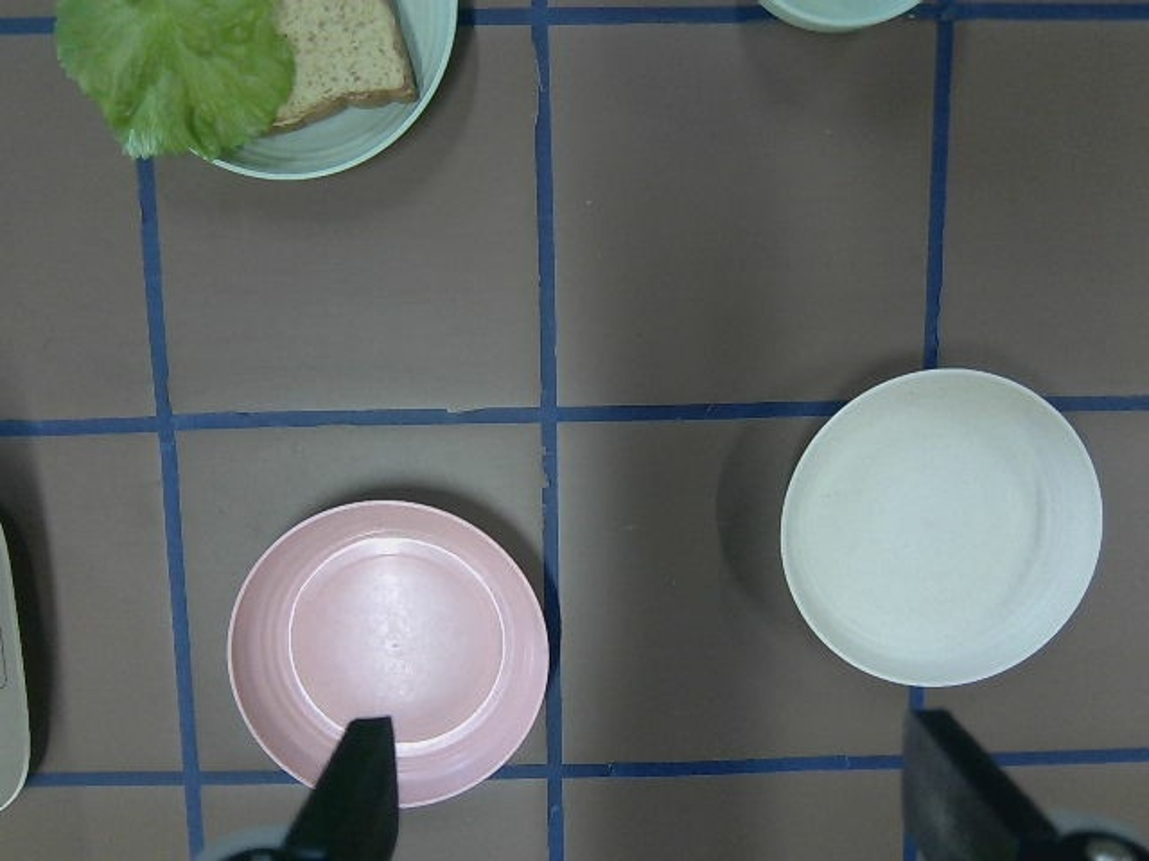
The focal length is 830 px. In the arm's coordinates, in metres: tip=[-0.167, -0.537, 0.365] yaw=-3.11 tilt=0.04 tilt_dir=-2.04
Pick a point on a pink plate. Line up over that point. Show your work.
Pink plate: pixel (385, 608)
Going straight down, the gripper lands at: (592, 478)
Offset right in the picture ~ -0.138 m
Offset up in the picture ~ -0.084 m
Picture right, in the arm's axes = (cos(yaw), sin(yaw)) = (cos(-3.11), sin(-3.11)) = (-1.000, -0.032)
Picture up, in the arm's axes = (-sin(yaw), cos(yaw)) = (0.032, -1.000)
Move = offset right * picture right + offset up * picture up = -0.138 * (-1.000, -0.032) + (-0.084) * (0.032, -1.000) = (0.135, 0.088) m
Goal = tip + move = (-0.167, -0.537) + (0.135, 0.088) = (-0.032, -0.449) m
Distance to move = sqrt(0.135**2 + 0.088**2) = 0.161 m
Lined up before the move (within 0.02 m)? 0.161 >= 0.02, so no
